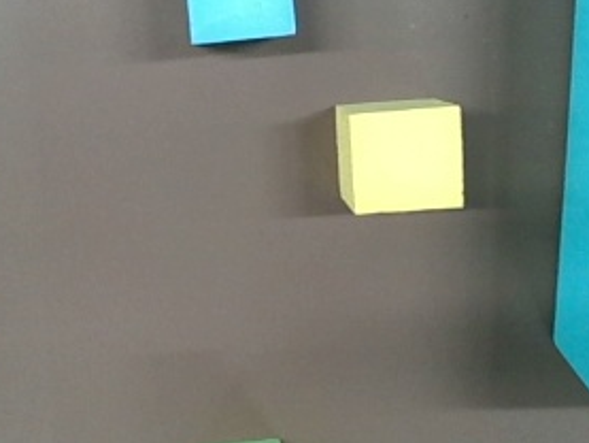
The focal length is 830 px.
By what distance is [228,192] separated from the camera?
1.763 ft

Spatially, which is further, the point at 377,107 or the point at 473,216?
the point at 473,216

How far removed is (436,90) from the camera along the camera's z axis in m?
0.535

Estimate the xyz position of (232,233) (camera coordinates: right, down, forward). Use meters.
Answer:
(-0.041, 0.007, 0.543)

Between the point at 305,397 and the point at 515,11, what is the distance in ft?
0.946

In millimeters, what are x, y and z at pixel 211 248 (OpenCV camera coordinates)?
(-56, 17, 544)

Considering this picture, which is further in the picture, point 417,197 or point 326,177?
point 326,177

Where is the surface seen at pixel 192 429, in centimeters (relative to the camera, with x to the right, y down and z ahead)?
(-7.1, 14.3, 57.0)

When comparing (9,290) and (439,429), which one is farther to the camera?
(439,429)

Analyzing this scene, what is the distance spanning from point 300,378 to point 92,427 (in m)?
0.148

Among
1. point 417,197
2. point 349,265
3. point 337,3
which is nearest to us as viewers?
point 417,197

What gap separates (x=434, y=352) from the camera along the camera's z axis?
1.882 feet

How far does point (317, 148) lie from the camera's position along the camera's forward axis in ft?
1.760

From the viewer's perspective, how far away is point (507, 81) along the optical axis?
0.538 m

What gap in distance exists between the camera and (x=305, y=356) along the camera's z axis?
56.6 cm

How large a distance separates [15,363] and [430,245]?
290mm

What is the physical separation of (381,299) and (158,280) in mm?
150

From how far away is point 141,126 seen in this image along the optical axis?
52.2cm

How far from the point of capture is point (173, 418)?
567 mm

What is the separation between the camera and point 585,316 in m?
0.513

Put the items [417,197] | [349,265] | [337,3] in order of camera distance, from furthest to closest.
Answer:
1. [349,265]
2. [337,3]
3. [417,197]

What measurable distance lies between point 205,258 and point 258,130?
9.2 cm

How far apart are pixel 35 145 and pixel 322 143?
7.31 inches
